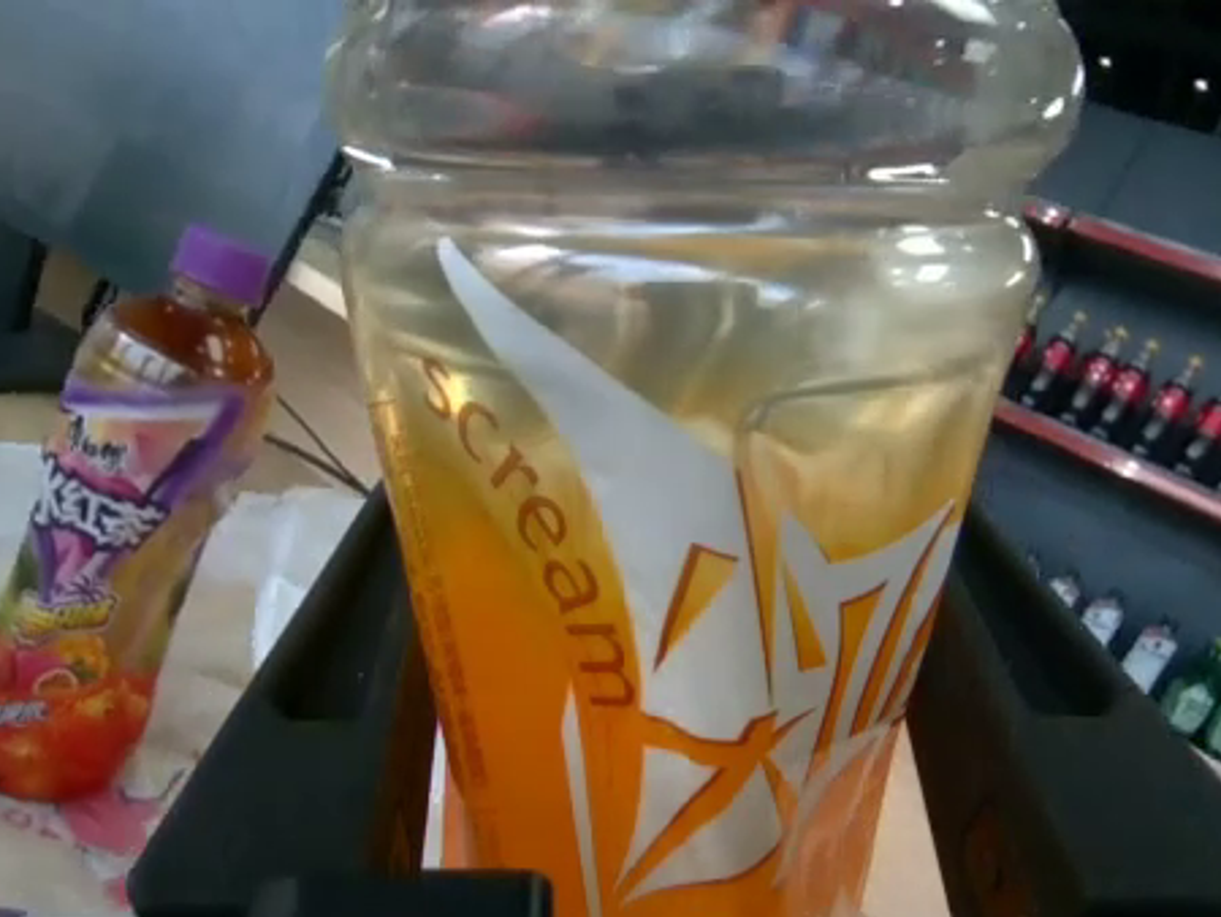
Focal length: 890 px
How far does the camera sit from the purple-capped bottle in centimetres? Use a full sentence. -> The depth of the purple-capped bottle is 31.6 cm.
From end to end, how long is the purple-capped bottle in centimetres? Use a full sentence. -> From one end to the other, the purple-capped bottle is roughly 22.1 cm.
